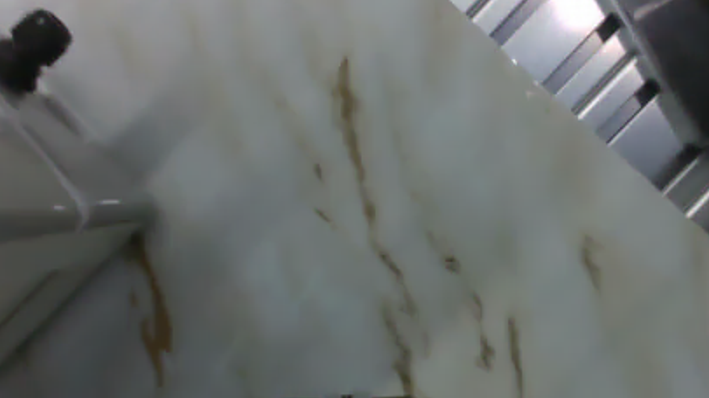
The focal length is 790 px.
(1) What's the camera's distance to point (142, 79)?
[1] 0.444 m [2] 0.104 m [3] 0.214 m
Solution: 1
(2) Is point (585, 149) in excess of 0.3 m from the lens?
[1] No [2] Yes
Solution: 2
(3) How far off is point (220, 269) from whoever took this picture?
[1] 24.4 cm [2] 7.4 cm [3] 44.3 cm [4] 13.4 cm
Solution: 3
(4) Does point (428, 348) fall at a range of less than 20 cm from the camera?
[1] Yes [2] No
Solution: 2
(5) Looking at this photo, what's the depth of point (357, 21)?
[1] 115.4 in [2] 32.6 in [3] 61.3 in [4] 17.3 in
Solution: 4
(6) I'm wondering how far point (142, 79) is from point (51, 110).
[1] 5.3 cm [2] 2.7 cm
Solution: 1
